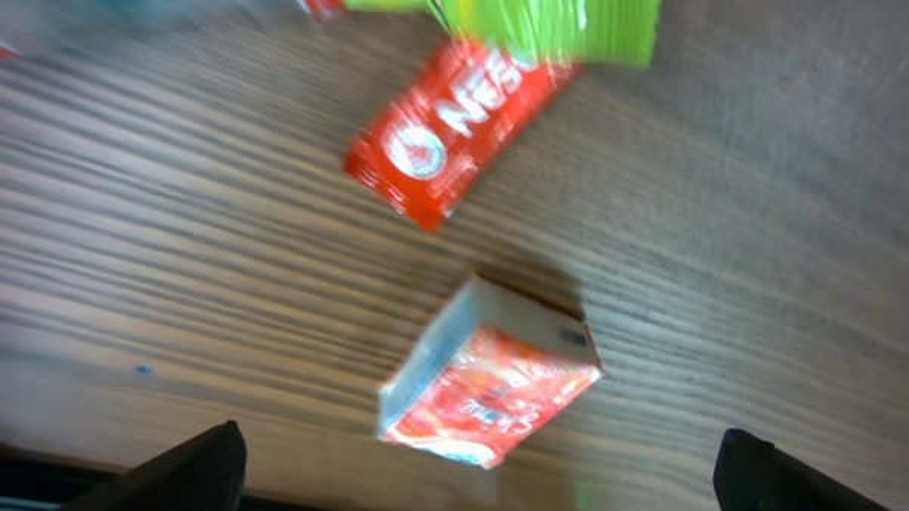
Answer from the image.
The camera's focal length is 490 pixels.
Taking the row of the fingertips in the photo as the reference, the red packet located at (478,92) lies above it.
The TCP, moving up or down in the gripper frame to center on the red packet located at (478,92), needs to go 6.1 cm up.
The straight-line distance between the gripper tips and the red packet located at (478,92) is 8.1 cm.
